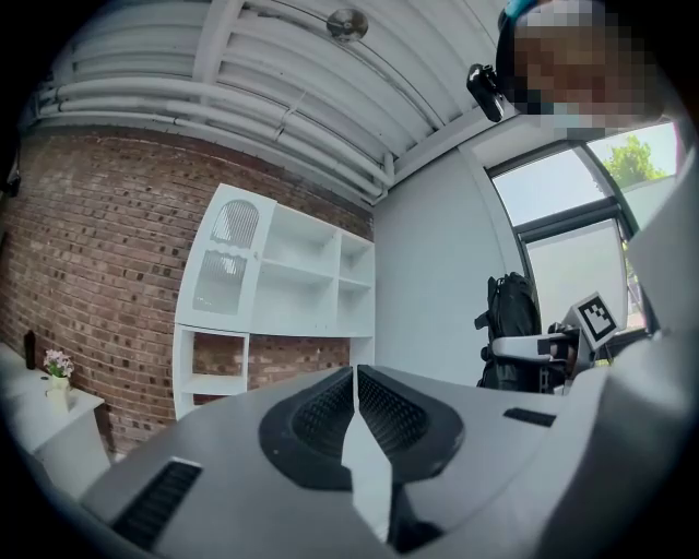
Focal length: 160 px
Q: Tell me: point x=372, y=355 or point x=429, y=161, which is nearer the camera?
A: Point x=372, y=355
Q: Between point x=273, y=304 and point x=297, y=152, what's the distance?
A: Roughly 111 cm
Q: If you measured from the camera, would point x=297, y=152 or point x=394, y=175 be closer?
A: Point x=297, y=152
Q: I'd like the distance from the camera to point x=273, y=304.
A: Roughly 88 cm
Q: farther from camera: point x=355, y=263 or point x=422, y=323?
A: Point x=355, y=263
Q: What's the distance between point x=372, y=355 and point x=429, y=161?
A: Roughly 164 cm
